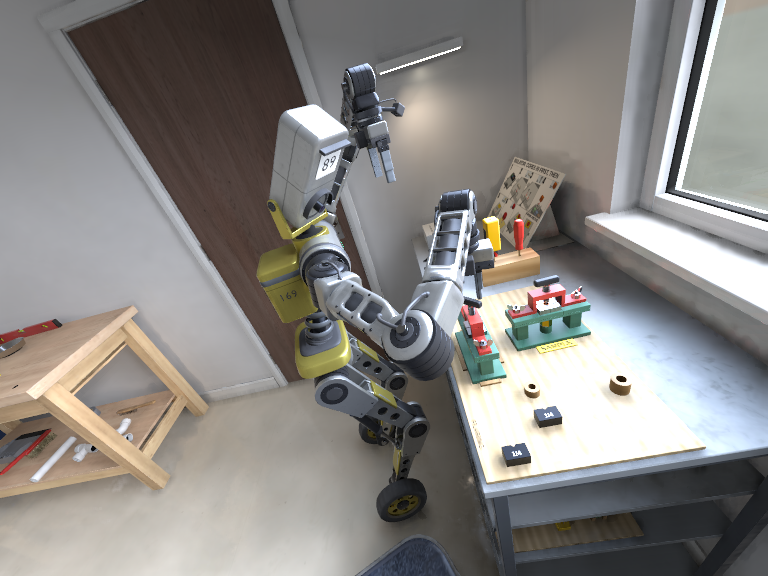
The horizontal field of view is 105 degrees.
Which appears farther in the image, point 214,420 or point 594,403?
point 214,420

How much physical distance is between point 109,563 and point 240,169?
6.434 ft

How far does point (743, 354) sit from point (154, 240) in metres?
2.177

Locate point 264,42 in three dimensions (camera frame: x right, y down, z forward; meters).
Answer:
(-0.463, -0.950, 1.160)

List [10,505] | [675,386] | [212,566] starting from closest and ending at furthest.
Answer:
[675,386], [212,566], [10,505]

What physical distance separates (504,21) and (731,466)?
1526 millimetres

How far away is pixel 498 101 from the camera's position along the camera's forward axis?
1280mm

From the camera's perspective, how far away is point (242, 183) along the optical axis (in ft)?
4.674

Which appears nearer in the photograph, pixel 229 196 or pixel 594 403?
pixel 594 403

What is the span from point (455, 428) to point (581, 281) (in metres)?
0.978

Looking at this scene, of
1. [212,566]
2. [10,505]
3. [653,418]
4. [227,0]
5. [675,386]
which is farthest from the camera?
[10,505]

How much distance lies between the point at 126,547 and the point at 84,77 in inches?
83.43

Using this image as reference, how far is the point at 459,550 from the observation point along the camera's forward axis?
1.124 metres

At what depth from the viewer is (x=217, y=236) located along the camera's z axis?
5.104 feet

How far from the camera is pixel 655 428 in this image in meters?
0.531

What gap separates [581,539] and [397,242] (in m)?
1.292

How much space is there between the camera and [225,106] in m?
1.264

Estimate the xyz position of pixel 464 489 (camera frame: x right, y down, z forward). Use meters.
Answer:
(0.346, 0.865, 1.287)

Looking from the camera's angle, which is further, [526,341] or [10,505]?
[10,505]

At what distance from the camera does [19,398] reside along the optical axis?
1216mm

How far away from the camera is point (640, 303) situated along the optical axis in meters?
0.794

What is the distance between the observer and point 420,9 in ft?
3.680

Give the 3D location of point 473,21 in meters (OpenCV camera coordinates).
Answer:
(0.341, -1.017, 1.144)
